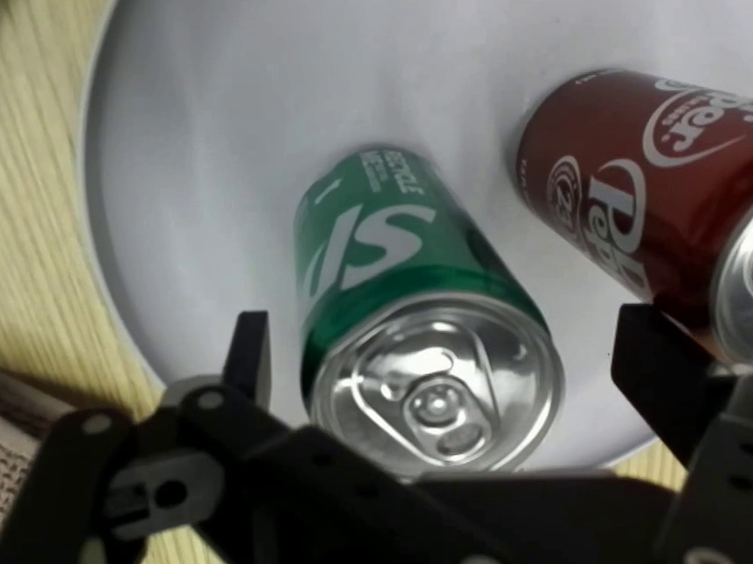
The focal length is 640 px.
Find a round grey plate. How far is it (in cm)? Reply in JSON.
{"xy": [283, 58], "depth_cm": 20.5}
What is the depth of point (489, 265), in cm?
13.8
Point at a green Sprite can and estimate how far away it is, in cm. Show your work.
Position in the image: (431, 365)
Opposite edges: (306, 404), (500, 260)
Span in the image = sqrt((500 - 306)**2 + (404 - 260)**2) = 242 px
True span ~ 5.2 cm
Depth = focal length * true span / span in the image = 640 * 5.2 / 242 = 13.8 cm
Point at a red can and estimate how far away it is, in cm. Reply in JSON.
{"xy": [705, 185], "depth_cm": 13.5}
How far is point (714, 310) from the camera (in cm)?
13.2
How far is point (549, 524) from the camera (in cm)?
8.5
